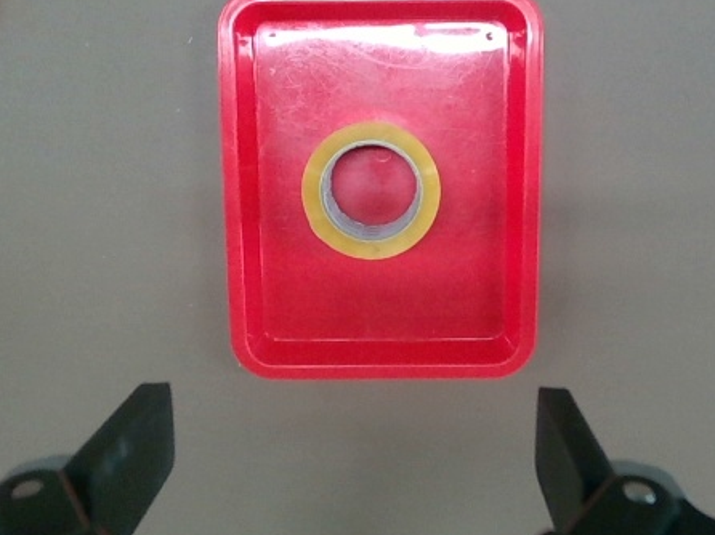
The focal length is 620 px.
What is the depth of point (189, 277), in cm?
55.9
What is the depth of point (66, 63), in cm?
53.5
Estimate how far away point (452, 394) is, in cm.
57.2
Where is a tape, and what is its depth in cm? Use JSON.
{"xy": [371, 193], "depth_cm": 54.7}
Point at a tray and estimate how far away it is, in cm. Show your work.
Pixel: (247, 269)
Edges: (223, 182), (541, 182)
Size in the image = 541 - 223 = 318 px
Actual size ≈ 26.6 cm
Depth = focal length * actual size / size in the image = 620 * 26.6 / 318 = 51.9 cm
